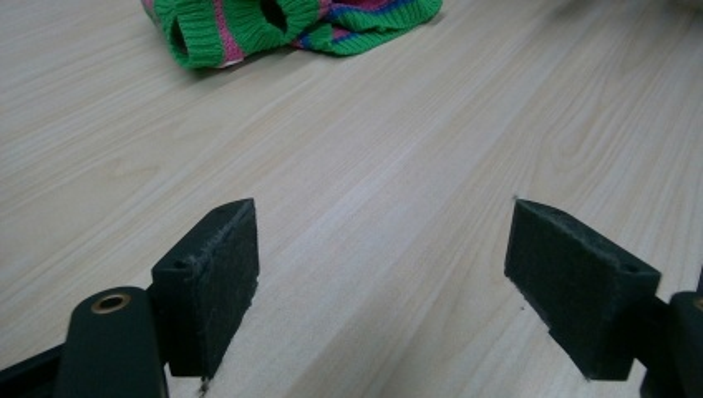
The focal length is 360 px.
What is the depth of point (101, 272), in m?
0.156
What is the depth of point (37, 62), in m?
0.251
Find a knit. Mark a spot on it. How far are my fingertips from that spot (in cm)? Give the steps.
Where the fingertips would meet: pixel (382, 223), depth ≈ 11.4 cm
Knit: pixel (218, 30), depth ≈ 22.6 cm
Ahead = object depth − fingertip depth = 22.6 − 11.4 = 11.2 cm
Right of the fingertips ≈ -9.4 cm
Down from the fingertips ≈ -11.4 cm
Straight-line distance = √(ahead² + right² + down²) = √(11.2² + (-9.4)² + (-11.4)²) = 18.5 cm
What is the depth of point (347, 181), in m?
0.187
